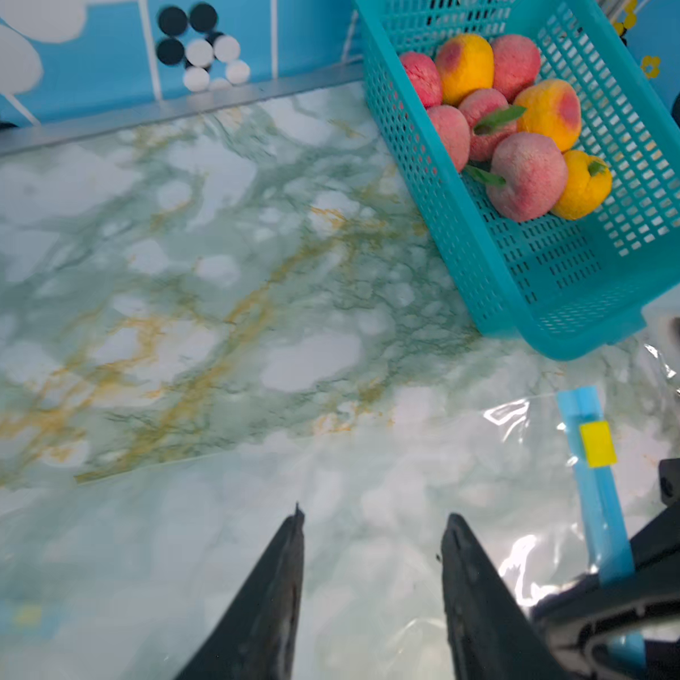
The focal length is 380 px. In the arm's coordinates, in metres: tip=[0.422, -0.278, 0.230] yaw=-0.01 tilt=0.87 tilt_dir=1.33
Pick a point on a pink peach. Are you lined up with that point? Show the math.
Pink peach: at (528, 161)
Where the gripper would land if lowered vertically: (295, 495)
Offset right in the image ~ 0.186 m
Offset up in the image ~ 0.262 m
Image right, in the arm's axes = (cos(yaw), sin(yaw)) = (cos(-0.01), sin(-0.01)) = (1.000, -0.010)
Image up, in the arm's axes = (-sin(yaw), cos(yaw)) = (0.010, 1.000)
Move = offset right * image right + offset up * image up = 0.186 * (1.000, -0.010) + 0.262 * (0.010, 1.000) = (0.189, 0.260) m
Goal = tip + move = (0.422, -0.278) + (0.189, 0.260) = (0.611, -0.018) m
Distance to move = sqrt(0.189**2 + 0.260**2) = 0.321 m
Lined up (within 0.02 m)? 0.321 >= 0.02, so no
